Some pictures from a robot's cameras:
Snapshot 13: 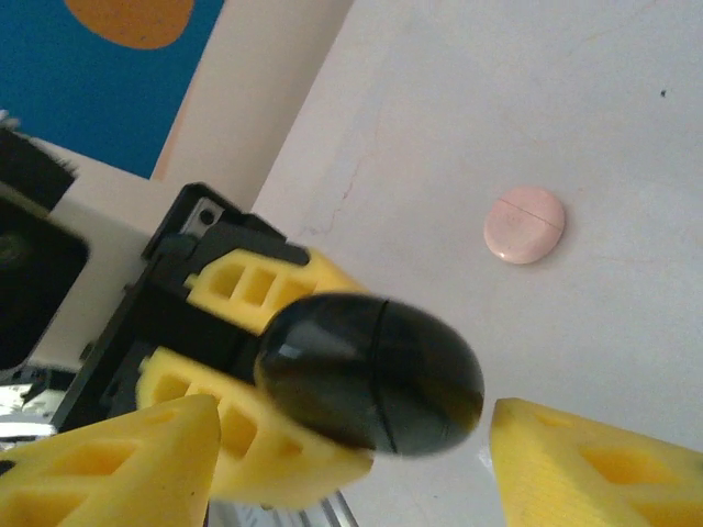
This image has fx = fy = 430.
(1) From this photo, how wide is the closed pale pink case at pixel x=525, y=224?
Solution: 46 millimetres
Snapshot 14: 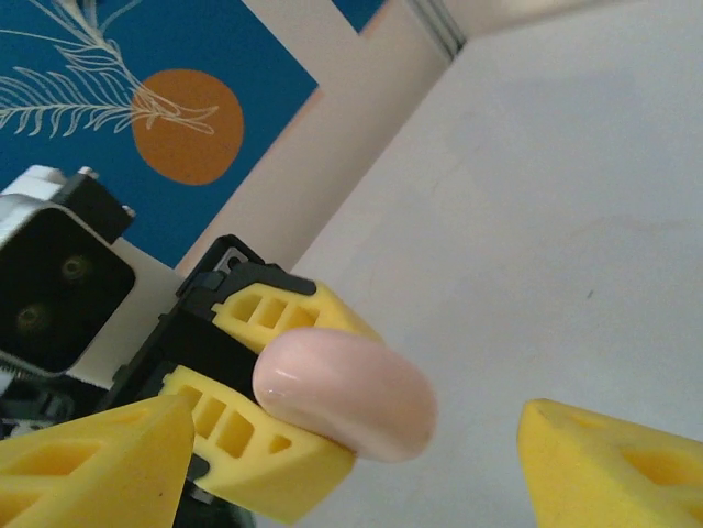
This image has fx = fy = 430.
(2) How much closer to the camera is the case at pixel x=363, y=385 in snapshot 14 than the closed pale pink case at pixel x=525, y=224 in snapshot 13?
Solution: 163 millimetres
